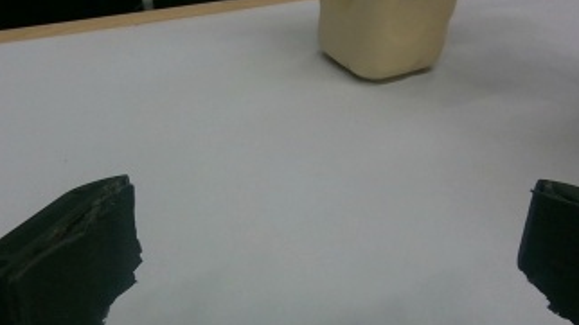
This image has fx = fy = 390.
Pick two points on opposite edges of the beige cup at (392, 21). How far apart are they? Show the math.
True span ≈ 9.6 cm
Opposite edges: (319, 21), (448, 21)
Span in pixels = 448 - 319 = 129 px
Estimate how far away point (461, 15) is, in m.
0.414
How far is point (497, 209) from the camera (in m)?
0.201
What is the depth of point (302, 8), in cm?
42.1
